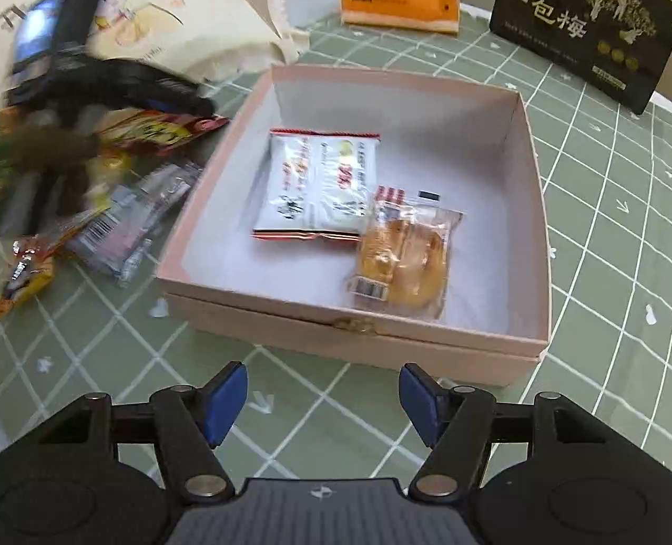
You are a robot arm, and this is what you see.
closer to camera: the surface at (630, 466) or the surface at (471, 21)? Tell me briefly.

That would be the surface at (630, 466).

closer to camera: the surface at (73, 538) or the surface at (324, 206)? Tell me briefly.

That would be the surface at (73, 538).

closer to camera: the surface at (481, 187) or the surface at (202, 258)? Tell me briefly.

That would be the surface at (202, 258).

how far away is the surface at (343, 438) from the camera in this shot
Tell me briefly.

I'd say 203 mm.

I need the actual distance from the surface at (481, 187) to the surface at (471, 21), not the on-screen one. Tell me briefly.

Close to 345 mm.

